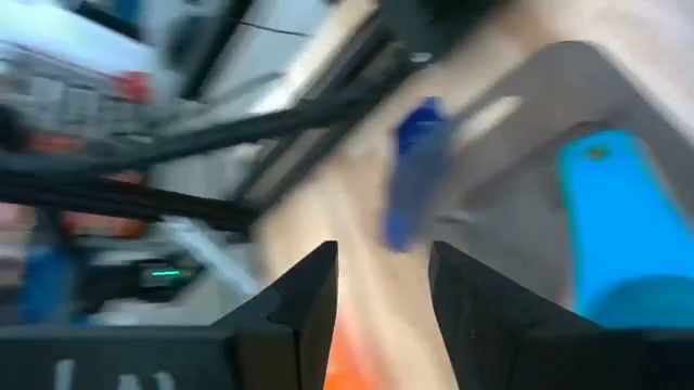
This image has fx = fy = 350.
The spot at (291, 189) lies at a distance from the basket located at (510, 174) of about 266 mm.
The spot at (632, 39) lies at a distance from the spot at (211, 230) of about 446 mm.
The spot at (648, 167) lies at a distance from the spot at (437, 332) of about 179 mm.
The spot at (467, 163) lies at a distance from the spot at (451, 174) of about 16 mm.
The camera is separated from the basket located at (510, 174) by 253 mm.
